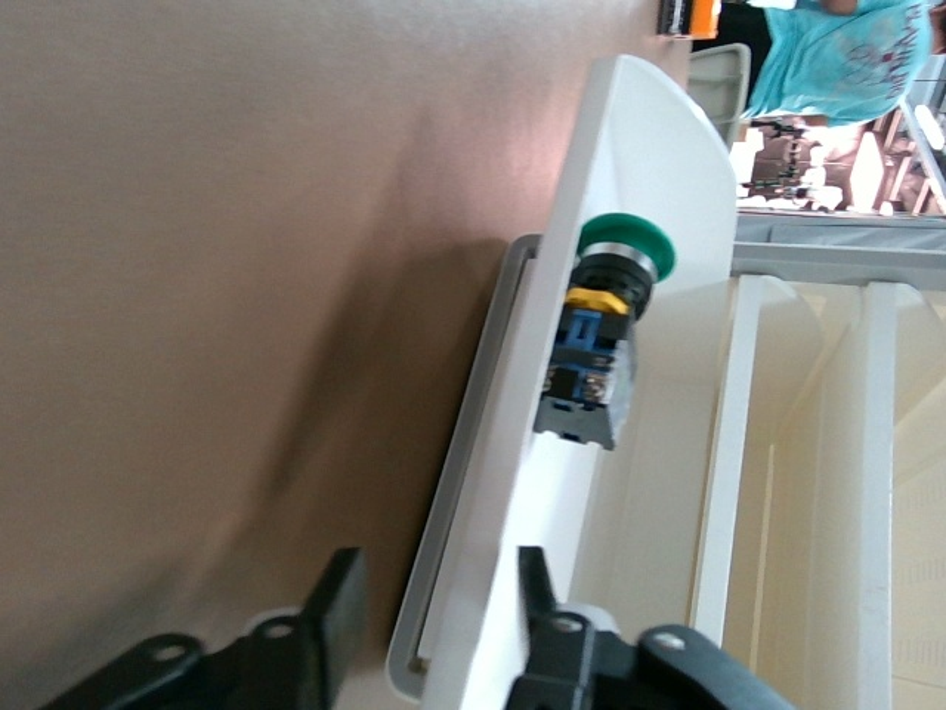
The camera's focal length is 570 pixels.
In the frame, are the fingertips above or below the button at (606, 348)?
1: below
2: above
1
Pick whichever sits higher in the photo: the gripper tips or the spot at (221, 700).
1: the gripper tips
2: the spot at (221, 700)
1
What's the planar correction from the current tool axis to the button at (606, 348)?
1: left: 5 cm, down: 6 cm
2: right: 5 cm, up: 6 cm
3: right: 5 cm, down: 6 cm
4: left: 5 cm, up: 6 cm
2
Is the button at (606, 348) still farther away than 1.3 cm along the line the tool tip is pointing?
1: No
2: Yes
2
